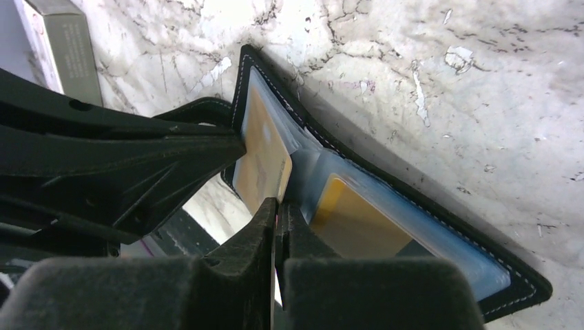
Input: Checking: how far is pixel (520, 148) from my camera right now, in centimetres? Return JSON.
Output: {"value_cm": 9.2}
Input: How far apart, point to point, are pixel (343, 209) and pixel (419, 213), in centimetres? Return JSON.
Output: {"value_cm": 2.9}
Input: hey which is further back, pixel (246, 80) or pixel (389, 131)
Return JSON.
Output: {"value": "pixel (246, 80)"}
Input: What's the distance from my viewpoint to pixel (419, 213), in centimetres? Return JSON.
Output: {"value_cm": 11.0}
Input: In the actual world, pixel (23, 109) is how far from pixel (389, 131), in centimetres? Return JSON.
Output: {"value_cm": 15.0}
Input: Can you tell how far pixel (343, 209) is from the camera, in centimetres? Return JSON.
Output: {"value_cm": 12.2}
